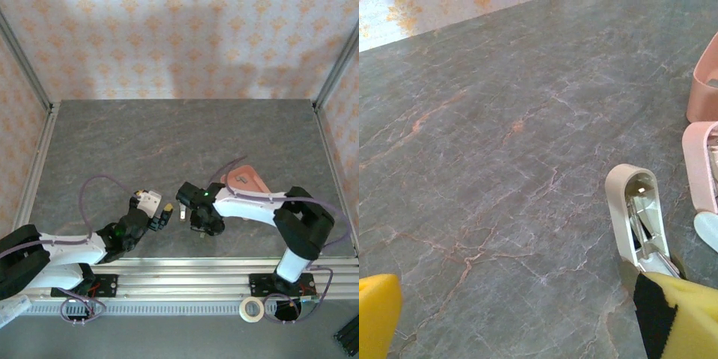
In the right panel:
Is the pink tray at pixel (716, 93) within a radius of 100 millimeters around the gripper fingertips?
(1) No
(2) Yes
(1) No
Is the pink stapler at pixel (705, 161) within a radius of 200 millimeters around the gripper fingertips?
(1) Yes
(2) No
(1) Yes
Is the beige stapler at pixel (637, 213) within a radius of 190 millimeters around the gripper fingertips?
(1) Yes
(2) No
(1) Yes
